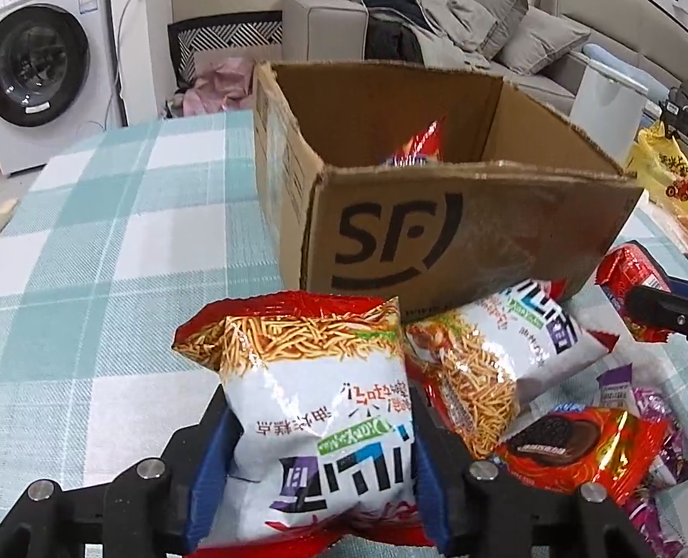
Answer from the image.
**Which of the two, the box located at 448,229 or the white noodle bag located at 313,404, is further from the camera?**
the box

**What's the length of the vector from the cookie pack located at 579,448 to the point at 569,384?**
10.0 centimetres

**distance camera the point at 217,171**
35.7 centimetres

**Would you say the washer located at 43,54 or the cookie pack located at 579,448 is farther from the camera?**
the washer

**Tell me the distance from the viewpoint to the point at 76,140.**
131.7 centimetres

**Let me know the depth of the sofa located at 328,26.**
116.2 centimetres

